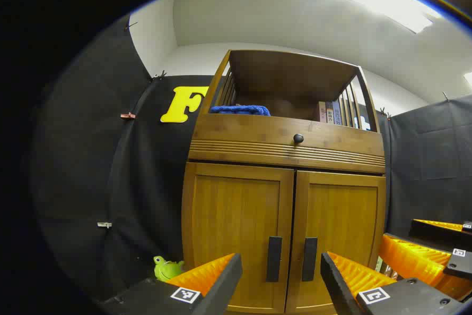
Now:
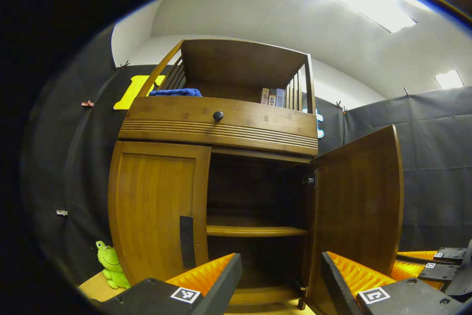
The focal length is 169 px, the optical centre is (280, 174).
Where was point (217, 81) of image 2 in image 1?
[269, 94]
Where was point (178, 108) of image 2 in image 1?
[254, 129]
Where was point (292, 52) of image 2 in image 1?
[344, 65]
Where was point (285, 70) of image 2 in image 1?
[337, 82]
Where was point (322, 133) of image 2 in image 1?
hidden
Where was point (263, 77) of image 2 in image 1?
[316, 89]
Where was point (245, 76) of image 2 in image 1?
[298, 89]
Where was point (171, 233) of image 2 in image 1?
[254, 252]
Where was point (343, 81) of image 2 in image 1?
[382, 85]
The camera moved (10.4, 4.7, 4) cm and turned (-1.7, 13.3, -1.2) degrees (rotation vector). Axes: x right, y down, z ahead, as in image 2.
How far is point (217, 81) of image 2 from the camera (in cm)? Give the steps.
Same point in image 1: (269, 94)
Lens distortion: too large to triangulate
Depth ~ 77.2 cm
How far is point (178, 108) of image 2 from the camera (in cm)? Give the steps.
Same point in image 1: (254, 129)
Lens distortion: too large to triangulate
Depth ~ 35.7 cm
